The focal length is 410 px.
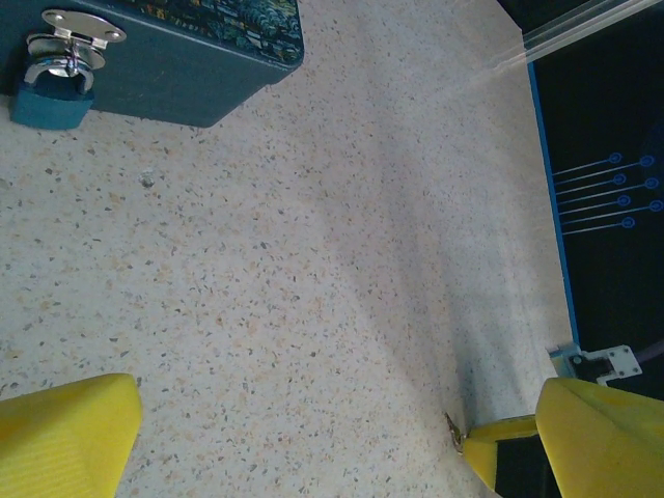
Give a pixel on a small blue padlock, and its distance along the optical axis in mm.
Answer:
(52, 88), 149 mm

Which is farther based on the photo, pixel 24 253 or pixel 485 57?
pixel 485 57

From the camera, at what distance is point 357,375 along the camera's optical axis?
0.28 meters

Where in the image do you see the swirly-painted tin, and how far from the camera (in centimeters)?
[197, 73], 16.5 centimeters

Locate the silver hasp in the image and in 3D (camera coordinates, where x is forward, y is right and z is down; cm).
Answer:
(81, 25), at (12.5, -7.8, -7.0)

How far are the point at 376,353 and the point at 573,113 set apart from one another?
2.194 feet

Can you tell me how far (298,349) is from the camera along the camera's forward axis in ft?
0.80

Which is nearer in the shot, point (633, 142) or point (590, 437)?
point (590, 437)

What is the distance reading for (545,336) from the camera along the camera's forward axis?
0.54m

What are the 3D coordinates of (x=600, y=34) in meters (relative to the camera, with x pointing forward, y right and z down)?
(0.703, 0.472, -0.376)

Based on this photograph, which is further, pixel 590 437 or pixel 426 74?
pixel 426 74

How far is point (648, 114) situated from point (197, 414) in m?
0.78

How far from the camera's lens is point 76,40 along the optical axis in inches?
5.17

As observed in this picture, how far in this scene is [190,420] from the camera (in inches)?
7.51

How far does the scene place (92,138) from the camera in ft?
0.60

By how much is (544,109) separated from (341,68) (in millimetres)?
598

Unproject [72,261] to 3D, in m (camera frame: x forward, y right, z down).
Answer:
(0.168, -0.109, 0.006)

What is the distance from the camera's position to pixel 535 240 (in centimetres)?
58.1

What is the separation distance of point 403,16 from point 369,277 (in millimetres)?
287

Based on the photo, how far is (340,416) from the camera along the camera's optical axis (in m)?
0.26
